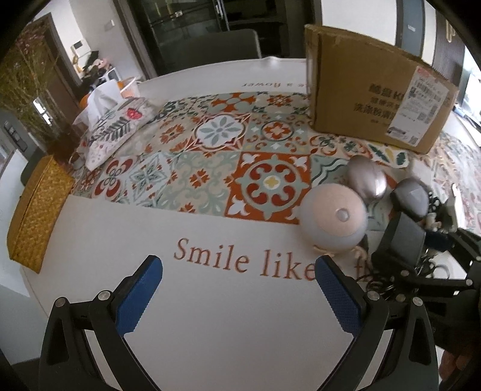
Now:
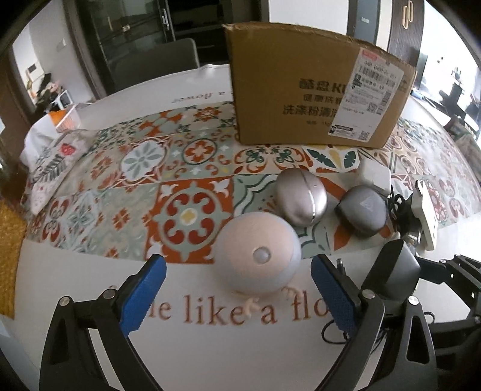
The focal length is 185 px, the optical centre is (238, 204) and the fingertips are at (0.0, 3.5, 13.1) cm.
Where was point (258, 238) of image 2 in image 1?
[339, 201]
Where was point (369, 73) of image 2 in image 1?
[421, 87]
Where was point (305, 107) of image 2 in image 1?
[372, 108]
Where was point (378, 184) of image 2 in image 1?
[423, 180]
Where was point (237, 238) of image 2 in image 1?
[322, 199]
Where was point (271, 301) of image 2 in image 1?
[340, 261]
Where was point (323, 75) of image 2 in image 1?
[387, 83]
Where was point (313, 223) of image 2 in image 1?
[373, 202]
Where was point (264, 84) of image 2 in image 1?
[343, 83]
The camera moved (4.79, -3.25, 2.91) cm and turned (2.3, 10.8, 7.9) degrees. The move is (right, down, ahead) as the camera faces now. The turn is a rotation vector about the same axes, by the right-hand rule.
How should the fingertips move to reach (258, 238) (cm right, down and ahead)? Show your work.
In image 1: (339, 201)
Lens distortion: too large to triangulate
Depth by eye ≈ 13.9 cm
Right of the camera = (x - centre x) · depth / focal length = (258 - 238) · 13.9 / 185 = 1.5 cm
Down from the camera = (y - centre y) · depth / focal length = (238 - 204) · 13.9 / 185 = 2.6 cm
Offset = (right, down, depth) - fingertips = (1.5, 2.6, 13.9) - (0.0, 3.5, 13.1) = (1.5, -0.9, 0.8) cm
Between the fingers? maybe
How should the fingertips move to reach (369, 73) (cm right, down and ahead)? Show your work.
In image 1: (421, 87)
Lens distortion: too large to triangulate
Depth by eye ≈ 12.6 cm
Right of the camera ≈ 14.4 cm
Down from the camera ≈ -14.4 cm
Offset = (right, down, depth) - fingertips = (14.4, -14.4, 12.6) - (0.0, 3.5, 13.1) = (14.4, -17.9, -0.5) cm
Between the fingers? no
